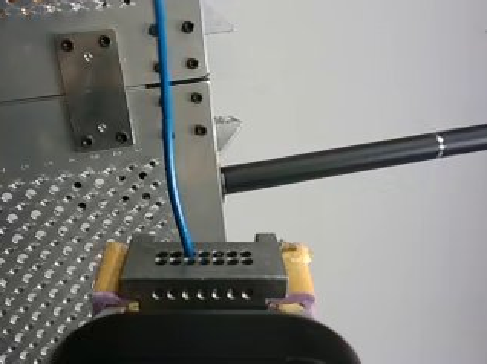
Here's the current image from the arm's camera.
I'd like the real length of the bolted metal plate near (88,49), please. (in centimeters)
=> 9.7
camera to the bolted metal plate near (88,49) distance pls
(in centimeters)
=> 38.3
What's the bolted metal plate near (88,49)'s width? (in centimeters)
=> 4.7
